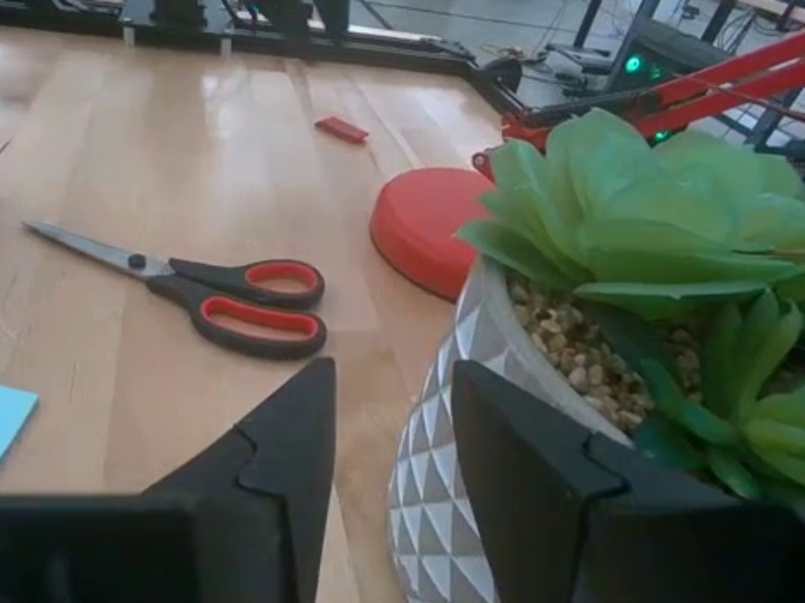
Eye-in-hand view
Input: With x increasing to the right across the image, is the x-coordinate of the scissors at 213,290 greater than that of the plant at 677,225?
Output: No
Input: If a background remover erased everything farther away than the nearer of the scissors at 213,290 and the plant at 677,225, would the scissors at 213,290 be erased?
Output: Yes
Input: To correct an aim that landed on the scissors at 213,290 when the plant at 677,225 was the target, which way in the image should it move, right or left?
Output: Right
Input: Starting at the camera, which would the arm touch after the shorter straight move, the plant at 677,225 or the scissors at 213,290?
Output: The plant
